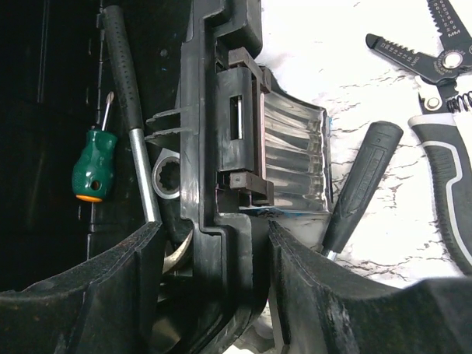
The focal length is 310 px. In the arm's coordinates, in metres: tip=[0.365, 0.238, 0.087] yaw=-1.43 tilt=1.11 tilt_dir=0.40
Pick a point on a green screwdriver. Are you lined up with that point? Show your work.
Green screwdriver: pixel (93, 163)
Going straight down, the gripper lands at: (262, 232)
Offset right in the picture: about -0.134 m
Offset up in the picture: about 0.058 m
Picture right, in the arm's axes = (cos(yaw), sin(yaw)) = (cos(-1.43), sin(-1.43)) = (0.140, -0.990)
Picture up, in the arm's axes = (-sin(yaw), cos(yaw)) = (0.990, 0.140)
Move = offset right * picture right + offset up * picture up = -0.134 * (0.140, -0.990) + 0.058 * (0.990, 0.140) = (0.039, 0.141) m
Target = tip + move = (0.365, 0.238) + (0.039, 0.141) = (0.404, 0.379) m
Length of the move = sqrt(0.039^2 + 0.141^2) = 0.146 m
Lined up (within 0.02 m)? 0.146 >= 0.02, so no
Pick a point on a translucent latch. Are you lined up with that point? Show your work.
Translucent latch: pixel (289, 152)
Going straight down, the gripper lands at: (262, 232)
Offset right in the picture: about 0.034 m
Offset up in the picture: about 0.040 m
Picture right, in the arm's axes = (cos(yaw), sin(yaw)) = (cos(-1.43), sin(-1.43)) = (0.140, -0.990)
Picture up, in the arm's axes = (-sin(yaw), cos(yaw)) = (0.990, 0.140)
Move = offset right * picture right + offset up * picture up = 0.034 * (0.140, -0.990) + 0.040 * (0.990, 0.140) = (0.044, -0.028) m
Target = tip + move = (0.365, 0.238) + (0.044, -0.028) = (0.409, 0.210) m
Length of the move = sqrt(0.044^2 + (-0.028)^2) = 0.052 m
Lined up (within 0.02 m)? 0.052 >= 0.02, so no
